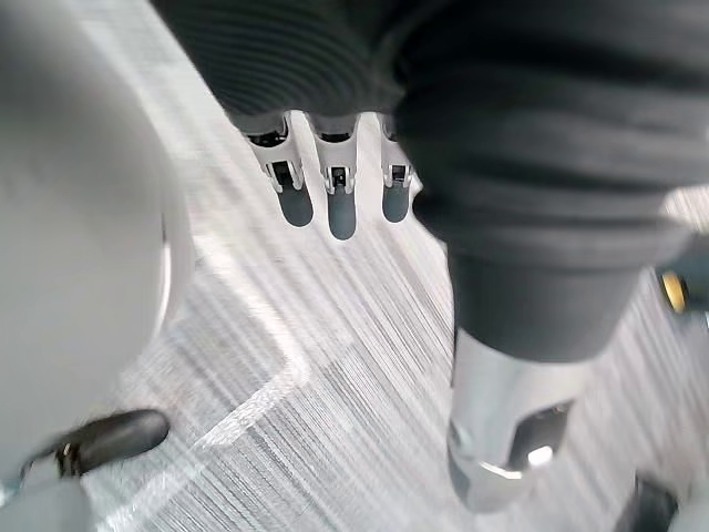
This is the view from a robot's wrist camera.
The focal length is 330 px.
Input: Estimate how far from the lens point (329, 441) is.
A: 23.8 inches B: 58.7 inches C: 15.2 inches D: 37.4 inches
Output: A
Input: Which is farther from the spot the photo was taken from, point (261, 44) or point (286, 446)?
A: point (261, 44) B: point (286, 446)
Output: B
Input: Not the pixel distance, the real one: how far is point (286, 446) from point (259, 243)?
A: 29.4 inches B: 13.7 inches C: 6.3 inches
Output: B
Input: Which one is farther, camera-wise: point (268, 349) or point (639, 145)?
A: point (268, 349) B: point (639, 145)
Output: A
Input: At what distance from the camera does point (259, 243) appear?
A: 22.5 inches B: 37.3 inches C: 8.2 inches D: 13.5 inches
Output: A
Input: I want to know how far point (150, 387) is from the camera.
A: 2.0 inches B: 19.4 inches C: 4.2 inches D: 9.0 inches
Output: B
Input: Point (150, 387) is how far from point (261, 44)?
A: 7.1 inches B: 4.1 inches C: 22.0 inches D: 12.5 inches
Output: C
